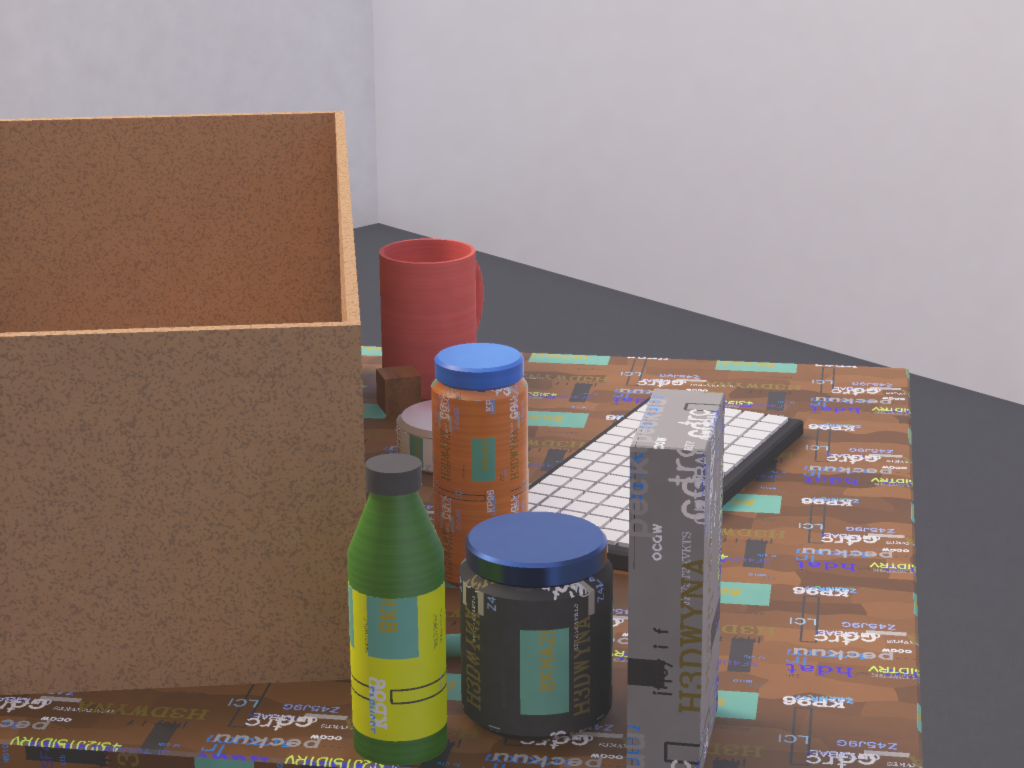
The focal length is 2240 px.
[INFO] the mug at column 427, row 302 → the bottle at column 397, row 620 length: 0.62 m
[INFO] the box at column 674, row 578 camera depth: 1.17 m
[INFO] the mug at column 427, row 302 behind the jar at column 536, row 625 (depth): 0.57 m
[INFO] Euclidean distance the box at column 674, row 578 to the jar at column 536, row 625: 0.10 m
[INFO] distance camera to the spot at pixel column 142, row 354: 1.26 m
